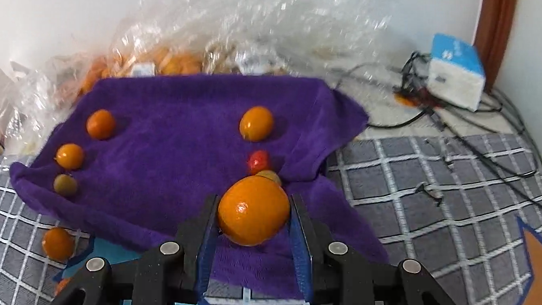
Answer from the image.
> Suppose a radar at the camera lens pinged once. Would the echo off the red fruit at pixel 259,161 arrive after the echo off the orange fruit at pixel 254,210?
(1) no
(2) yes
(2)
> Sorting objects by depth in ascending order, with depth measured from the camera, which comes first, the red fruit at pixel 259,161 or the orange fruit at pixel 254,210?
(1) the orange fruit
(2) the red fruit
(1)
